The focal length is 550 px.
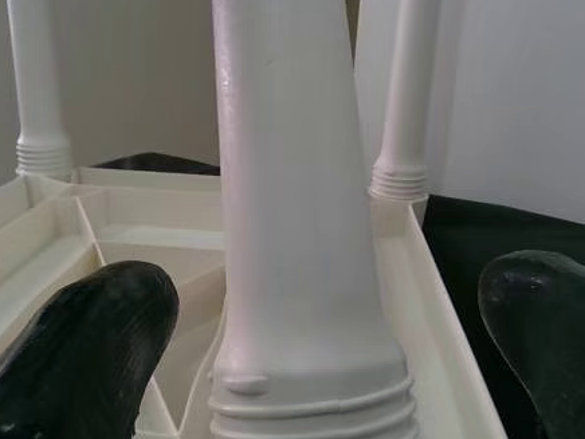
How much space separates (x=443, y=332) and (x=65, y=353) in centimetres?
23.8

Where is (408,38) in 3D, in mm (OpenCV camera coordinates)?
(82, -128, 386)

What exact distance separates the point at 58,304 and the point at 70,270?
1.075 feet

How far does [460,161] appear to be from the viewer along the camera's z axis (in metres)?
0.510

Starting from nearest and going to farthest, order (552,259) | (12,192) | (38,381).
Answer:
(38,381) < (552,259) < (12,192)

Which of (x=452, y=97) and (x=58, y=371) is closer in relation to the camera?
(x=58, y=371)

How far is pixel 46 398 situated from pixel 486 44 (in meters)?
0.498

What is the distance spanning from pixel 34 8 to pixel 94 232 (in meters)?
0.186

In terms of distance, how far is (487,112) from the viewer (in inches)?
19.28

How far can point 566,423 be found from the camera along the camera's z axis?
2.97 inches

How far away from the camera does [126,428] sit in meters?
0.079

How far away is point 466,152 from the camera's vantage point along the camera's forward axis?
0.506 m

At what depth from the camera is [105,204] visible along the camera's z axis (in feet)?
1.438

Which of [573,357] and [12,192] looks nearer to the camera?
[573,357]

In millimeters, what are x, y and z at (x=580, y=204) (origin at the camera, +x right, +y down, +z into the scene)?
(241, -12, 458)

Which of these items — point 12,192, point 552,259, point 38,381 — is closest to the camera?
point 38,381

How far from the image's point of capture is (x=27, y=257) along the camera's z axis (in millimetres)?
401

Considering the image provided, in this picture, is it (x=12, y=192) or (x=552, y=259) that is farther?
(x=12, y=192)

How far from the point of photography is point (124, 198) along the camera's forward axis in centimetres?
43.9

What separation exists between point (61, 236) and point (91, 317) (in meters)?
0.385

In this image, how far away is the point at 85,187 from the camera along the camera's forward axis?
43.5 cm

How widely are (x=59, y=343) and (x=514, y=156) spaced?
1.565ft

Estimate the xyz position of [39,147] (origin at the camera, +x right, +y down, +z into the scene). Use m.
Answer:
(-0.209, -0.060, 0.444)
